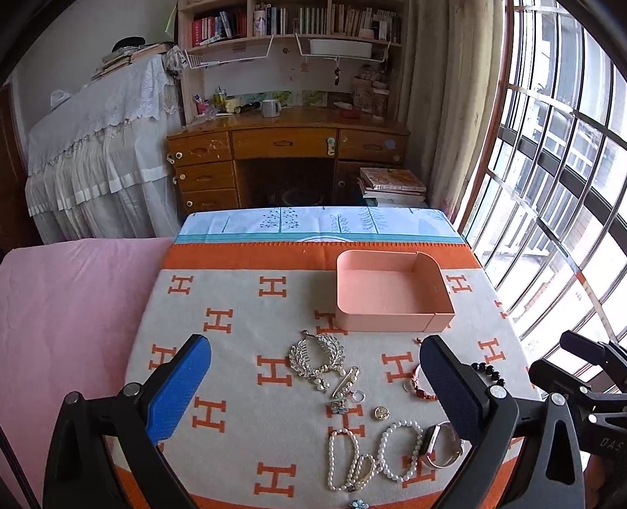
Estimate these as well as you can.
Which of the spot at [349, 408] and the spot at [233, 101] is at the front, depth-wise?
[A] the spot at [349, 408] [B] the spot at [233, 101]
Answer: A
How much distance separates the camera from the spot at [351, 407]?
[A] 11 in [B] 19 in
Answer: A
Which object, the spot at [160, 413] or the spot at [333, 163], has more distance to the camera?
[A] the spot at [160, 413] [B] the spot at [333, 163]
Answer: B
